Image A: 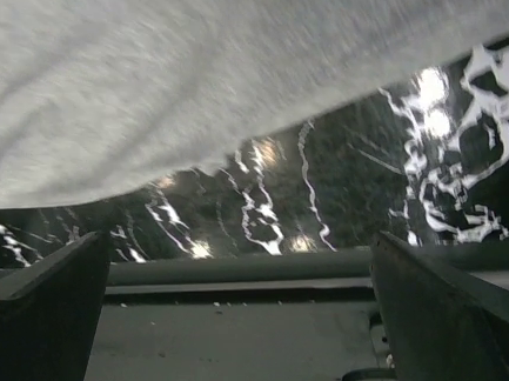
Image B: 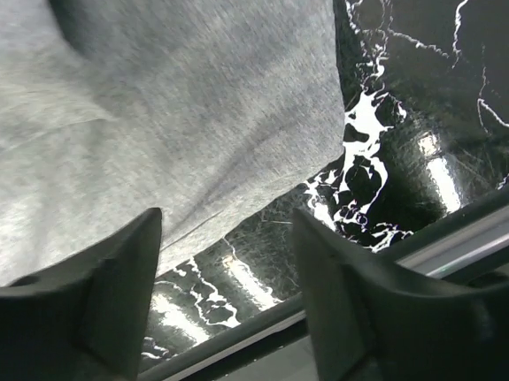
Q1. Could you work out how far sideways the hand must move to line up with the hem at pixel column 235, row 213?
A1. right 0.5 centimeters

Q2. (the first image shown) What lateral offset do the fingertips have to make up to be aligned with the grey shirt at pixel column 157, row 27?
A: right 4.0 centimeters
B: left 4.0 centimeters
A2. B

